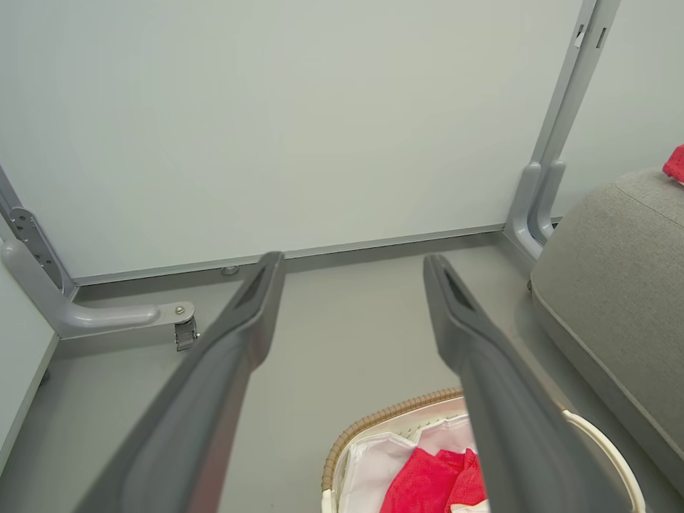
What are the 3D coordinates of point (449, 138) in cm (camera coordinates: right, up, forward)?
(21.6, 23.6, 70.2)

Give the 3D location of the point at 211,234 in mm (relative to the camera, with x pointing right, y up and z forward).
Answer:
(-260, 43, 699)

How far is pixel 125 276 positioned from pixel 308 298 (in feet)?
1.250

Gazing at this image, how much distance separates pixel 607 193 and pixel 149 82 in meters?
0.712

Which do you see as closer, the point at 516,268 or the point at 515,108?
the point at 515,108

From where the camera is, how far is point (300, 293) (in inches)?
31.27

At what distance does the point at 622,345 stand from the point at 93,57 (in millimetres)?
856

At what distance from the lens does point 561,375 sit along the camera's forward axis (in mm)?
623

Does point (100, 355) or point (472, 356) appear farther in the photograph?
point (100, 355)

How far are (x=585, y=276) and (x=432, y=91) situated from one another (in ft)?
1.337

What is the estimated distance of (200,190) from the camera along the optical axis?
2.107 ft

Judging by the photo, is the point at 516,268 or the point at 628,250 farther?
the point at 516,268

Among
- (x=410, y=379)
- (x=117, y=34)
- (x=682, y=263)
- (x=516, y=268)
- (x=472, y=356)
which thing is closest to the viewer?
(x=472, y=356)

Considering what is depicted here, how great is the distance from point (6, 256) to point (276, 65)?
19.14 inches

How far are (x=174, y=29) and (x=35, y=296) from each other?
455 mm

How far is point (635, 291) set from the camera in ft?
1.466

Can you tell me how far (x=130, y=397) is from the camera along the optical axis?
1.906ft

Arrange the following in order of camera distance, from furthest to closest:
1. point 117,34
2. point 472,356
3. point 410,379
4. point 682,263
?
point 410,379
point 117,34
point 682,263
point 472,356

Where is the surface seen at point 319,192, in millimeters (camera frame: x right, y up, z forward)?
(-44, 127, 703)

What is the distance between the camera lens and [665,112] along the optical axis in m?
0.781

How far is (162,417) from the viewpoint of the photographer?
0.062 meters

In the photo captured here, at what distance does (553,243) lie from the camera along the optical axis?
0.594m

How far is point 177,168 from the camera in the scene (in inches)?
24.02
